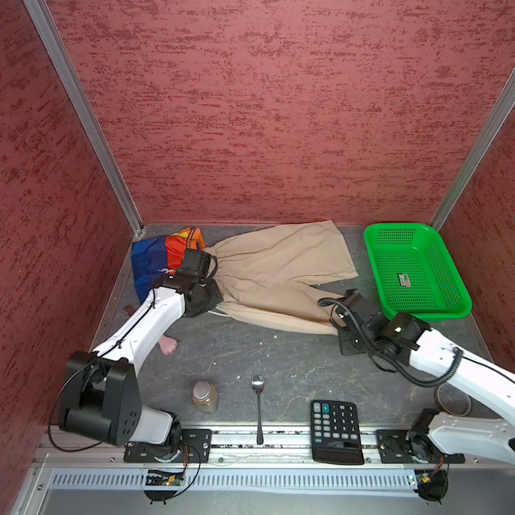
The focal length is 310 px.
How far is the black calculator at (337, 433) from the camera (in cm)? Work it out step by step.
Actual size ≈ 11.9 cm
Edge pixels: (313, 433), (361, 433)
Size in pixels = 361 − 313 = 48 px
Depth = focal length × actual size ÷ size in pixels = 310 × 11.9 ÷ 48 = 76.9 cm
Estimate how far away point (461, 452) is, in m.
0.596
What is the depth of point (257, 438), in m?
0.766
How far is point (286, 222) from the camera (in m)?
1.275
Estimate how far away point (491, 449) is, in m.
0.527
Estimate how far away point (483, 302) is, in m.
0.995
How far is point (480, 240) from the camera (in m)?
1.021
